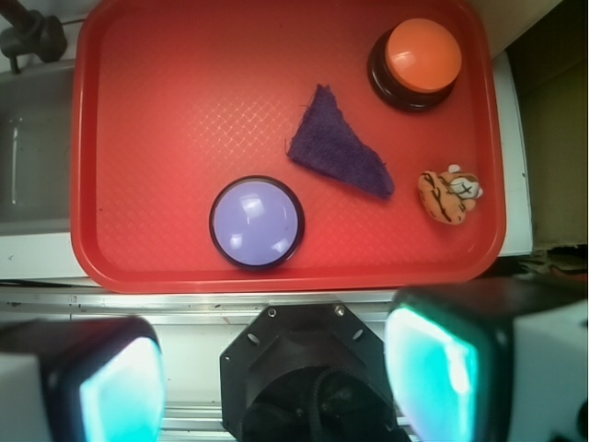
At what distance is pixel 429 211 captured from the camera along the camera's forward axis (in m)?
0.277

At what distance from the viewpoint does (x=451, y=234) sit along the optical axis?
29.5cm

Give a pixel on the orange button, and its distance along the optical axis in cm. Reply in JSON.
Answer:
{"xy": [421, 53], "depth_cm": 26.1}

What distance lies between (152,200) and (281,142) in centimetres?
13.5

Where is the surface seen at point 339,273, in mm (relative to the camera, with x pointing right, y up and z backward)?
(55, -44, -282)

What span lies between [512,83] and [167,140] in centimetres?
37.1

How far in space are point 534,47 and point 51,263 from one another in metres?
0.533

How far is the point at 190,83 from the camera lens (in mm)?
292

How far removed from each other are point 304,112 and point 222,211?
12.6 cm

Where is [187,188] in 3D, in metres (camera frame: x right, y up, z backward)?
(-0.088, 0.035, -0.288)

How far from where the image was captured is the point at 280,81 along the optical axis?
294 mm

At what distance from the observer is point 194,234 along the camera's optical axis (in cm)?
28.7

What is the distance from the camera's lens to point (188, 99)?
0.291 meters

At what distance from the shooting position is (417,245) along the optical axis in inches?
11.54

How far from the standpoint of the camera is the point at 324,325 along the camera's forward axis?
0.266 m
